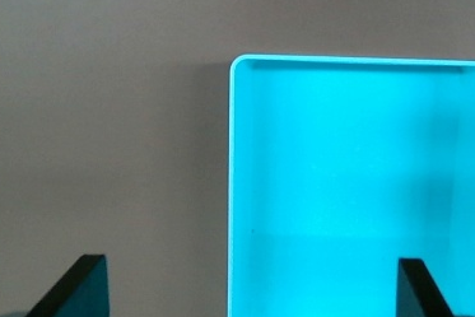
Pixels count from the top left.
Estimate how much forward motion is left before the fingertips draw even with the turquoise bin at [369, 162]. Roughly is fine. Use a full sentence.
Depth-wise, along the approach, the turquoise bin at [369, 162] lies in front of the fingers by 36 cm.
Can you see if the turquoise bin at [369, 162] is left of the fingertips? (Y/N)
N
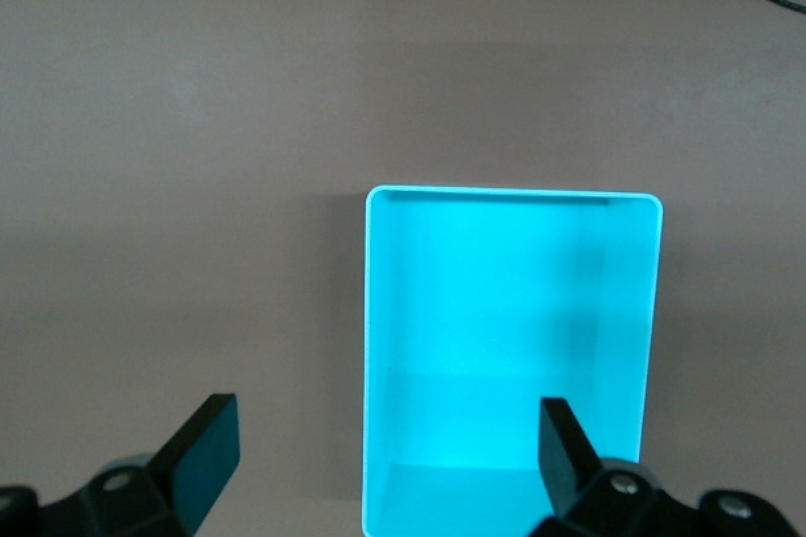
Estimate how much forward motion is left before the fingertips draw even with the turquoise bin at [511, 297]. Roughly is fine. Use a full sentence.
Depth-wise, along the approach, the turquoise bin at [511, 297] lies in front of the fingers by 36 cm.
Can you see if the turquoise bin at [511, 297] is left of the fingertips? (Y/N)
N
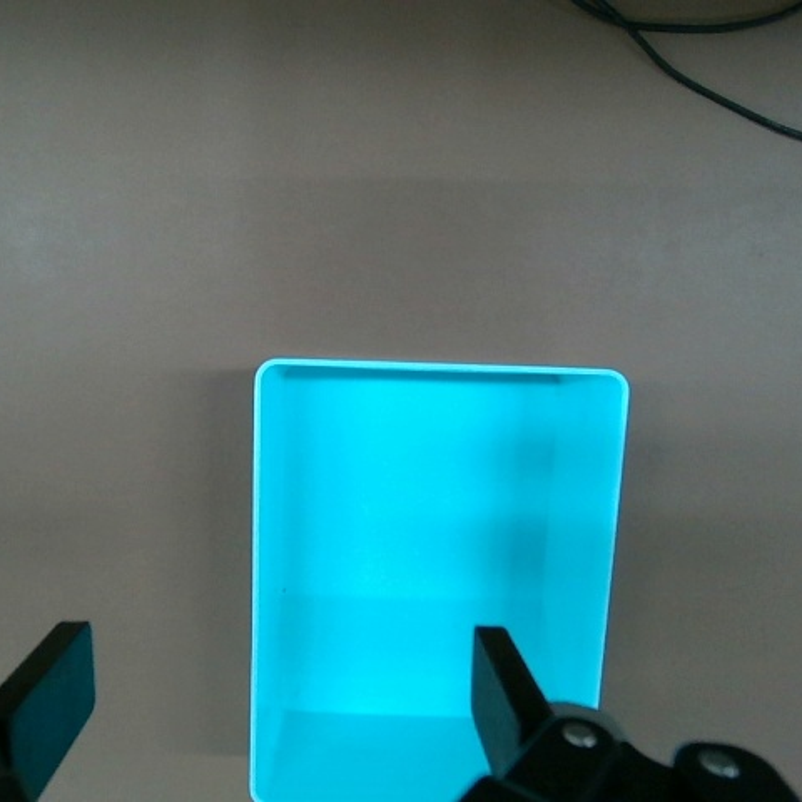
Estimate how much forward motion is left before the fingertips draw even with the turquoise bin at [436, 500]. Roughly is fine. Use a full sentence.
Depth-wise, along the approach, the turquoise bin at [436, 500] lies in front of the fingers by 36 cm.
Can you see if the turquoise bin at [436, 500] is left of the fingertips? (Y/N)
N
